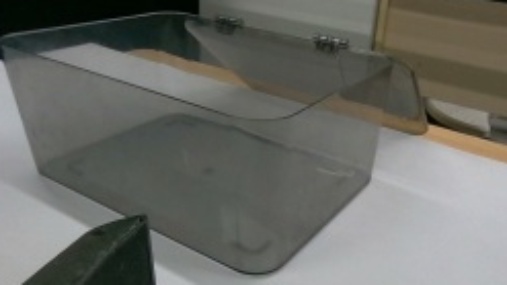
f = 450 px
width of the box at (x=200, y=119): 25.2 cm
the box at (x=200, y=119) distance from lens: 21.9 cm
